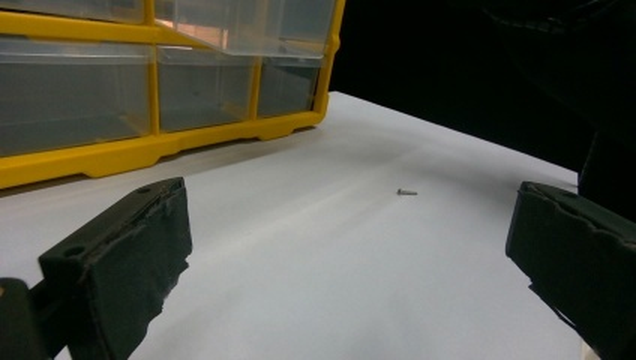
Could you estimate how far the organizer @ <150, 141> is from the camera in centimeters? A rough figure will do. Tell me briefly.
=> The depth of the organizer @ <150, 141> is 30 centimetres.
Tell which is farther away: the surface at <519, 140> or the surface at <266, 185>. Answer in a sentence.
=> Of the surface at <519, 140> and the surface at <266, 185>, the one sitting further away is the surface at <519, 140>.
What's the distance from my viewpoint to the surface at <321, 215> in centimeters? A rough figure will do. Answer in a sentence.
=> The distance from the camera to the surface at <321, 215> is 29 centimetres.
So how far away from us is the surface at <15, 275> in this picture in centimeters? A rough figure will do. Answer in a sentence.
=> The camera is separated from the surface at <15, 275> by 18 centimetres.
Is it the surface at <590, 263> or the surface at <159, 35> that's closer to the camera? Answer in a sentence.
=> For the surface at <590, 263> versus the surface at <159, 35>, closer to the camera is the surface at <590, 263>.
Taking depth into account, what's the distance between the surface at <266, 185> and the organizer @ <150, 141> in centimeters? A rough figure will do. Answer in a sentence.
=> The segment joining the surface at <266, 185> and the organizer @ <150, 141> has a length of 11 centimetres.
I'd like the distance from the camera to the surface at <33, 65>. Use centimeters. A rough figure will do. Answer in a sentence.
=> The camera is separated from the surface at <33, 65> by 23 centimetres.
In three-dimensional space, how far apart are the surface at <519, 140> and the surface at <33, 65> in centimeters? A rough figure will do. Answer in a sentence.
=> distance from the surface at <519, 140> to the surface at <33, 65> is roughly 70 centimetres
